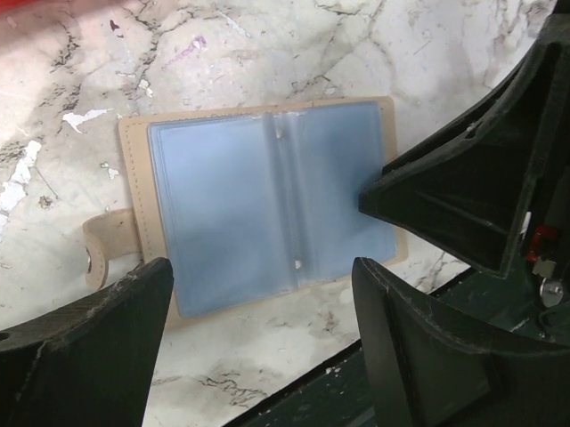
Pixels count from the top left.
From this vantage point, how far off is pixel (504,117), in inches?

The range from the camera to pixel (504,117) is 5.4 in.

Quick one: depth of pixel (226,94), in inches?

The distance from the camera to pixel (226,94) is 7.8 in.

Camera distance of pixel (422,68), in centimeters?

The range from the camera to pixel (422,68) is 24.9 cm.

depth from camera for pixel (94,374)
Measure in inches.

Seen from the camera, pixel (94,374) lies at a depth of 3.2 in.

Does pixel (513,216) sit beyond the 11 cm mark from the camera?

yes

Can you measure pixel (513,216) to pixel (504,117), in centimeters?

The real-world distance between pixel (513,216) and pixel (504,117) is approximately 4.3 cm.

